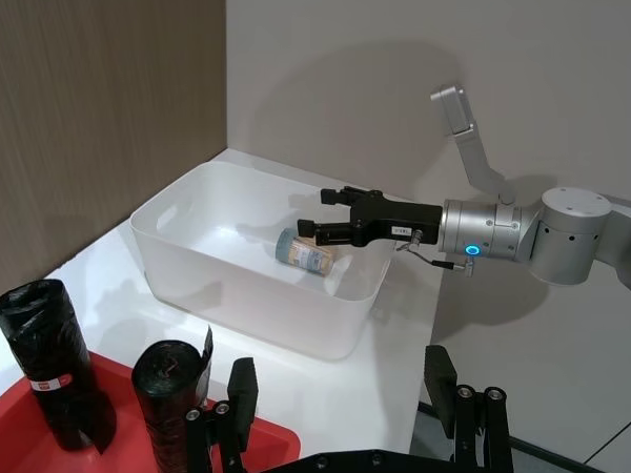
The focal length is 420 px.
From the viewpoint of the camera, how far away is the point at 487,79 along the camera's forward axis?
63.3 centimetres

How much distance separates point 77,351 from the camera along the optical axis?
34.6 cm

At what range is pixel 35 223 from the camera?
1.682 ft

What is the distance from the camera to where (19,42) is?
42.5 cm

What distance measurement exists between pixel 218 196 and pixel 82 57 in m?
0.24

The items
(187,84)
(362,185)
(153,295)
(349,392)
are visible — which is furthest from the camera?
(362,185)

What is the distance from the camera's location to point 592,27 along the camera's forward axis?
21.69 inches

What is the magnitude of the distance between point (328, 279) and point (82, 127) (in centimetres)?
38.6

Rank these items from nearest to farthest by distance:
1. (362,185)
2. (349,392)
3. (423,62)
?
(349,392)
(423,62)
(362,185)

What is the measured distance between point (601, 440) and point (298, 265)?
0.89m

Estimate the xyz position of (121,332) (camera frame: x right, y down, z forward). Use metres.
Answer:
(-0.232, 0.115, 0.500)

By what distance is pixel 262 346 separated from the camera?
1.640 ft

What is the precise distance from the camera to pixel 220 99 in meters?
0.81

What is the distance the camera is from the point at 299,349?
0.49 m

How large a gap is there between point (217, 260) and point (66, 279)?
0.26 metres

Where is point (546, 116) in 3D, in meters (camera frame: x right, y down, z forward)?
(0.360, -0.188, 0.631)

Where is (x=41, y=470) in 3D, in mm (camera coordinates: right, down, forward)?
(-239, 205, 368)

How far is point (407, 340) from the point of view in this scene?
53.4 cm

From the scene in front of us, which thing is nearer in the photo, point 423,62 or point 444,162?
point 423,62

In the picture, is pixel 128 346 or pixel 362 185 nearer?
pixel 128 346

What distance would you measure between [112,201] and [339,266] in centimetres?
35.6

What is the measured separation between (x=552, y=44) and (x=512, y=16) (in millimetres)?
70

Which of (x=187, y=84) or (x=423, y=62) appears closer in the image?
(x=423, y=62)
